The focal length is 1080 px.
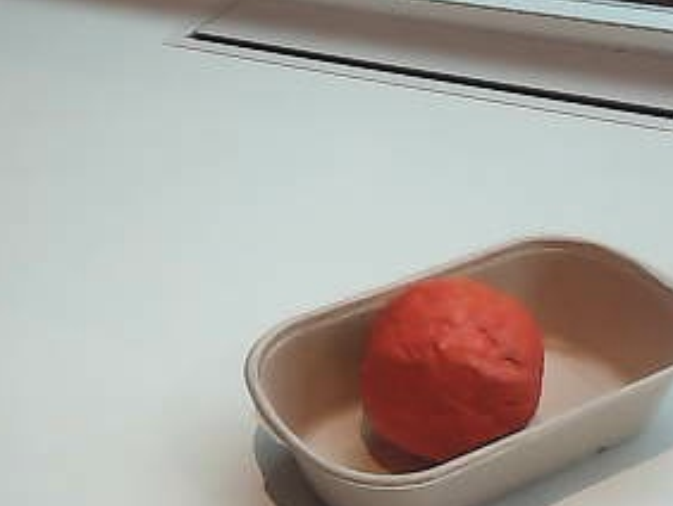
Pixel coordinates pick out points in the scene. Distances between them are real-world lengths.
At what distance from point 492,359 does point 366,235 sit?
205 mm

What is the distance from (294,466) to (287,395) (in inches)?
1.19

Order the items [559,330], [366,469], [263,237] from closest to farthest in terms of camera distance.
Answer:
[366,469] < [559,330] < [263,237]

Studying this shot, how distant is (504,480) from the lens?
40.8 centimetres

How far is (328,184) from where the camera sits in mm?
651

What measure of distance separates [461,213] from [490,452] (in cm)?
25.5

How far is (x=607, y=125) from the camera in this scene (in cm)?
69.9

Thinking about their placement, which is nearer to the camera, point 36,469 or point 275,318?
point 36,469

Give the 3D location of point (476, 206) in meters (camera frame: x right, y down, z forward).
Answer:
(0.079, -0.026, 0.622)

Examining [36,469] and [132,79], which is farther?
[132,79]

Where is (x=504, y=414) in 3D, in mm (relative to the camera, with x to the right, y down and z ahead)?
(64, 61, 410)

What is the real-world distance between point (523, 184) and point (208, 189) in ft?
0.610

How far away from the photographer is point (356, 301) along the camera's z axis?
1.521 ft

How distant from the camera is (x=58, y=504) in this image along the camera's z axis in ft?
1.429

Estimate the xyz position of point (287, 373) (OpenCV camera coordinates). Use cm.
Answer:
(-2.0, 5.0, 45.1)

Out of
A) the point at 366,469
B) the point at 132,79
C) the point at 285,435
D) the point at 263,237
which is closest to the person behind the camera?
the point at 285,435

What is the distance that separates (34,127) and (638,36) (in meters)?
0.435

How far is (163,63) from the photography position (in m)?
0.814

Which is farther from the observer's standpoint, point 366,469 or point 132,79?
point 132,79

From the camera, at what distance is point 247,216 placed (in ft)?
2.052

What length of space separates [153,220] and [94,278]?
2.46 inches

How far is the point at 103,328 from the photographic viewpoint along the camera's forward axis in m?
0.538

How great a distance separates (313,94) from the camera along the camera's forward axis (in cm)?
75.9
